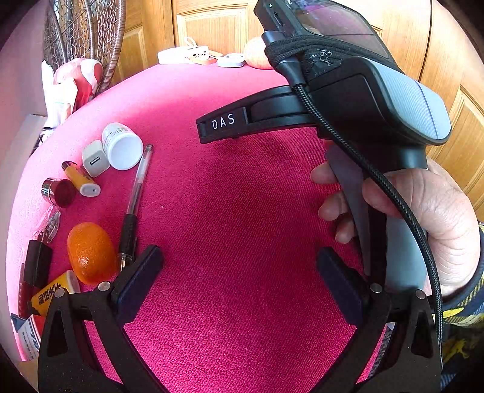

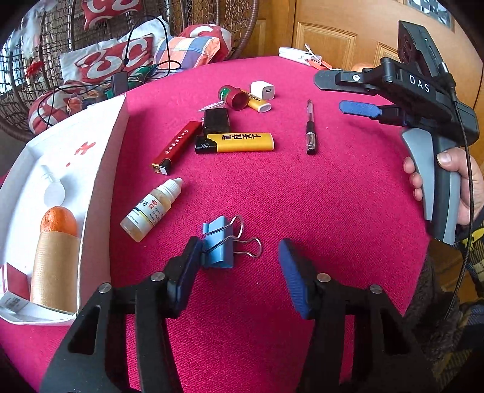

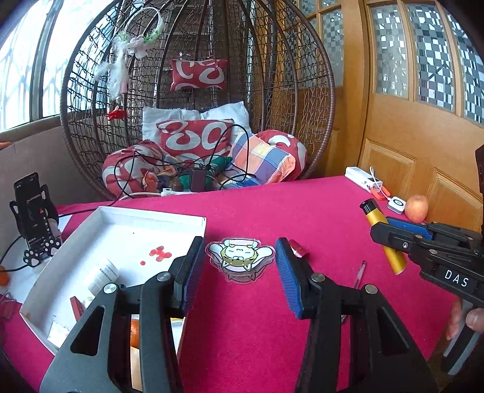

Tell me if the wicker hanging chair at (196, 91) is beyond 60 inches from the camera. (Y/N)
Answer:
N
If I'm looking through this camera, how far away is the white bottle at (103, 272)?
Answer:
7.7 inches
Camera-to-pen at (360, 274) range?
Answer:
10.0 inches
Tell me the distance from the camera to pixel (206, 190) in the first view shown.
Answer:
5.6 inches
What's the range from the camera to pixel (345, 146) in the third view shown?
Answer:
26.4 inches
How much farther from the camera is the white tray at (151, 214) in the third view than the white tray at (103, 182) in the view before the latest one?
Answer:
8.2 inches
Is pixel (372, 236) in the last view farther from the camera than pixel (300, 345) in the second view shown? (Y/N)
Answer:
Y
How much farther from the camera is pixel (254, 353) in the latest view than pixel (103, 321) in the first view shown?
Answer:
4.7 inches
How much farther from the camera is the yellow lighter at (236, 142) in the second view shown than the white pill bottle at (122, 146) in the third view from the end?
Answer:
1.6 inches
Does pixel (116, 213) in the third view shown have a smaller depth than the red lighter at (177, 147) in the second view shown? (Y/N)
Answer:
N
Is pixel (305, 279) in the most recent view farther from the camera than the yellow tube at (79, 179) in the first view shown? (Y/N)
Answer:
N
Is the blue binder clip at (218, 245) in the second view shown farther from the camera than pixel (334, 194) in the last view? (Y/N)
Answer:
N
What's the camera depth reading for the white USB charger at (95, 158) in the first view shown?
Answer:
5.6 inches
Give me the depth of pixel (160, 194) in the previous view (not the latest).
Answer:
5.1 inches
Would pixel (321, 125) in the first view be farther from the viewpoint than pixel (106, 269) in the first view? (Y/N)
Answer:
N
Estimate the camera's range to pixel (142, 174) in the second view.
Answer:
6.5 inches
